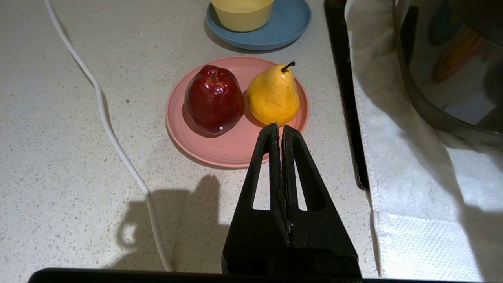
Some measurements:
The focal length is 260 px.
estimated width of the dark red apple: 7 centimetres
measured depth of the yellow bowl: 43 centimetres
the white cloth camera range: 31 centimetres
